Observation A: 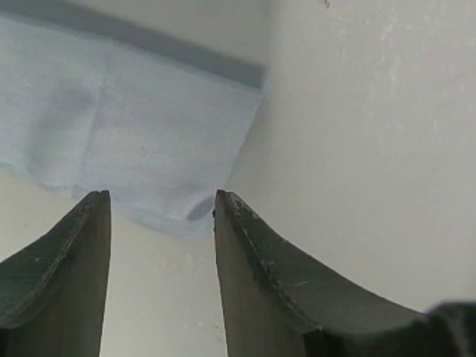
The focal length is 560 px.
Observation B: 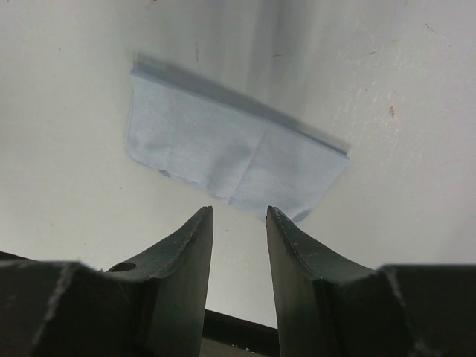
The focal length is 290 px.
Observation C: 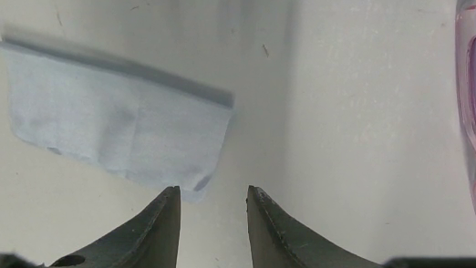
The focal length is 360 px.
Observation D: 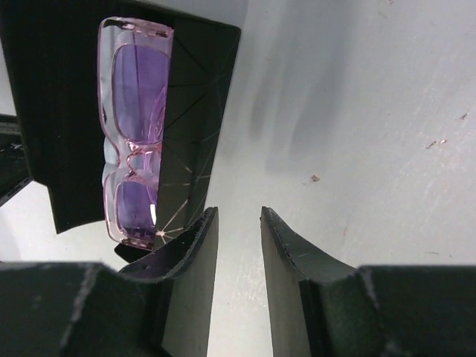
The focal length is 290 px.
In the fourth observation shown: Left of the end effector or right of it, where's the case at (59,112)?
Aligning the TCP with the case at (59,112) requires a shift to the left.

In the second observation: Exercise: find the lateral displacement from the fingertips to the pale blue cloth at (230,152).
The horizontal offset in the image from the tool tip to the pale blue cloth at (230,152) is 0.6 cm left.

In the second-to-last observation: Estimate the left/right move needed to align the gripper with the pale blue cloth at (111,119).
The horizontal offset in the image from the tool tip to the pale blue cloth at (111,119) is 6.1 cm left.

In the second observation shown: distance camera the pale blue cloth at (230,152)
The pale blue cloth at (230,152) appears at a camera distance of 19.0 cm.

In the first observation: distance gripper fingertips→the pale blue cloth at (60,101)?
Distance from the claw tips to the pale blue cloth at (60,101) is estimated at 6.9 cm.

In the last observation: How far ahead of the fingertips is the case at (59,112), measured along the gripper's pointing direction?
Along the tool axis, the case at (59,112) sits beyond the tool tip by 5.4 cm.

